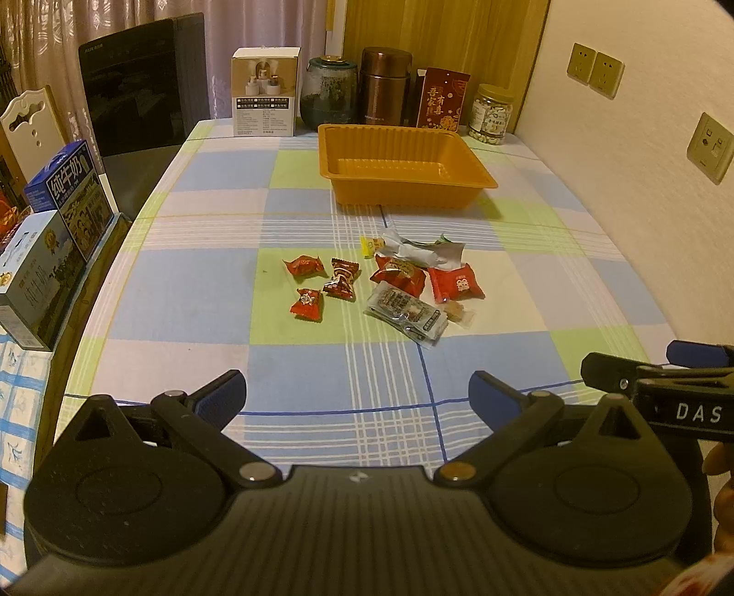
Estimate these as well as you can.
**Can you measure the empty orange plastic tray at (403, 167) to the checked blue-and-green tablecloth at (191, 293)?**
43.4 cm.

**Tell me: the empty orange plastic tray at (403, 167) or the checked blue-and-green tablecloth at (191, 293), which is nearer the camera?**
The checked blue-and-green tablecloth.

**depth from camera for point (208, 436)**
7.0 cm.

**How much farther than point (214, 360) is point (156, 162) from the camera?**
51.6 cm.

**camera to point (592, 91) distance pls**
51.0 cm.

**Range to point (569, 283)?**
43.9 cm.

